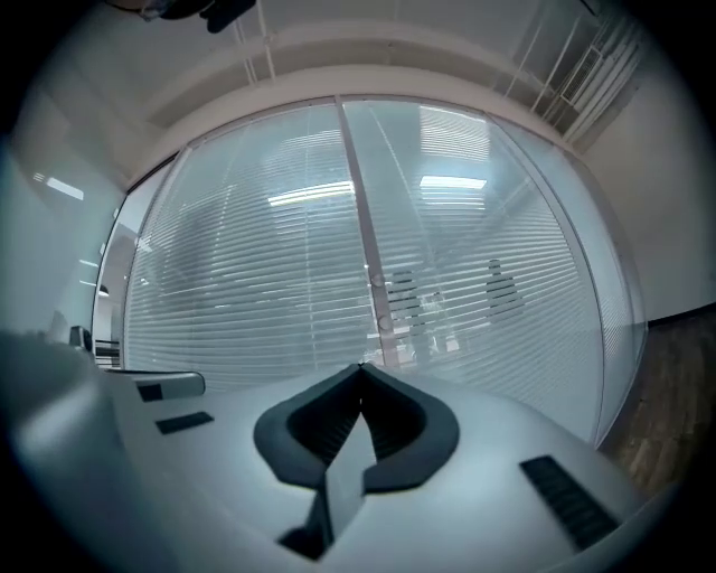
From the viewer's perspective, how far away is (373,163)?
55.1 centimetres

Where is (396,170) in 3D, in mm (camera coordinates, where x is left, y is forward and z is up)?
(-136, 545, 414)

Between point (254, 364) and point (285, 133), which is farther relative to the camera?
point (285, 133)

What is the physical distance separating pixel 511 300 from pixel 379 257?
420 millimetres

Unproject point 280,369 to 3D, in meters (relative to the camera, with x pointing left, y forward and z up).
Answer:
(0.193, 0.366, -0.211)

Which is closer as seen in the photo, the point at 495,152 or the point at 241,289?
the point at 241,289

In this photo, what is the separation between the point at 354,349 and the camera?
38.2 centimetres

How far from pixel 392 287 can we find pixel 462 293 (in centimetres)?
19.6

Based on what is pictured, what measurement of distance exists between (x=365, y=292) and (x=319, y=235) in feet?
0.70

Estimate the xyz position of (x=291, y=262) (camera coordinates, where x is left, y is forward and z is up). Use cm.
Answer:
(18.8, 44.8, 5.9)

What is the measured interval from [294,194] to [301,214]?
0.312 feet

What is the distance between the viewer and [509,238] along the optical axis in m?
0.46

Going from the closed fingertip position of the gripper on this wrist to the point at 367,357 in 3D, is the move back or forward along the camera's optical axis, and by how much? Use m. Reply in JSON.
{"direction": "forward", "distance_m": 0.266}

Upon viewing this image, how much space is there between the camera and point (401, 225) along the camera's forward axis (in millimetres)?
473

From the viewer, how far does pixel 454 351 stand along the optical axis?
0.37m

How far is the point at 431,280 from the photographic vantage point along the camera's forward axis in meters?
0.42

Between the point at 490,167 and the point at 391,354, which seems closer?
the point at 391,354

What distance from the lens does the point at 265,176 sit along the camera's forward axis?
21.53 inches

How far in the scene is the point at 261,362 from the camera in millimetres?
370

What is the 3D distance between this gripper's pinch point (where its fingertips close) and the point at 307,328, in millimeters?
320

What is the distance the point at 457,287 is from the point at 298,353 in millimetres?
441

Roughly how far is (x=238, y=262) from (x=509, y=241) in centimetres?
88.7

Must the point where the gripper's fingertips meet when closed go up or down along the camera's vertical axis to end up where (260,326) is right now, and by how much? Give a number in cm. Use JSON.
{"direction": "down", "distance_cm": 5.8}

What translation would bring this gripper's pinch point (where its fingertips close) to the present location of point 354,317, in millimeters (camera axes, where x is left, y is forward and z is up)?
(6, 299, -29)

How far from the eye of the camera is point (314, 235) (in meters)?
0.47
